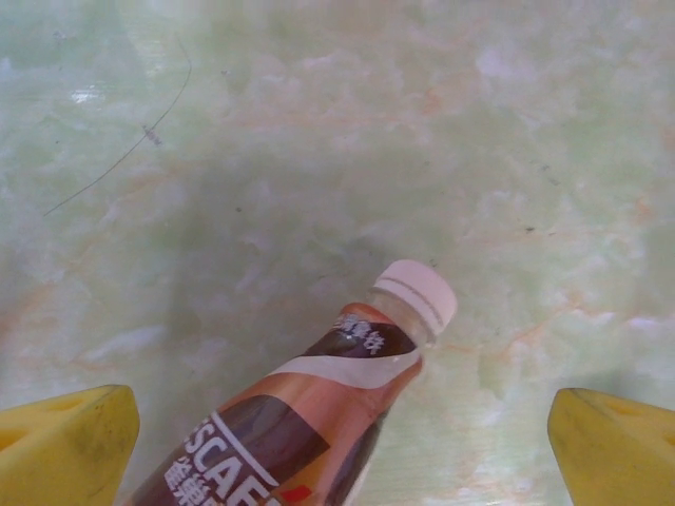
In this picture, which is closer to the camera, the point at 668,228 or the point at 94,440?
the point at 94,440

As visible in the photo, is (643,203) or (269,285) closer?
(269,285)

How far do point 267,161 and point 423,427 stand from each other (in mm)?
134

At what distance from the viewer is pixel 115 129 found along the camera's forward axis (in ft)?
0.588

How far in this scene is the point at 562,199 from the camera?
20.6 centimetres

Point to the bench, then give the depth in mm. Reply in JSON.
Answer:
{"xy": [316, 128], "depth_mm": 193}

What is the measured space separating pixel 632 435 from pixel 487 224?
0.138 meters

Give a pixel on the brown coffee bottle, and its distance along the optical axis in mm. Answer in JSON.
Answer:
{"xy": [360, 363], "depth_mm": 138}

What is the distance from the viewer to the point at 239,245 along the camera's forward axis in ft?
0.583

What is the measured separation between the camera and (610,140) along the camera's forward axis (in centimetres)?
21.7

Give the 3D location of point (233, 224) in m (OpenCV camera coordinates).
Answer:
(-0.045, -0.012, 0.179)

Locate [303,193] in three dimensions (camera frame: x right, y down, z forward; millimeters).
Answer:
(-15, -27, 186)

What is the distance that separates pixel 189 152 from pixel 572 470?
0.175 m

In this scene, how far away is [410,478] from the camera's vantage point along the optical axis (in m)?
0.170

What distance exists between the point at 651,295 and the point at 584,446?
0.161m

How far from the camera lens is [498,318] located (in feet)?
0.619

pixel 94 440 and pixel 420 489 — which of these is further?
pixel 420 489

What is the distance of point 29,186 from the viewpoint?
170 millimetres

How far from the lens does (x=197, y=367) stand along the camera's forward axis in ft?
0.544
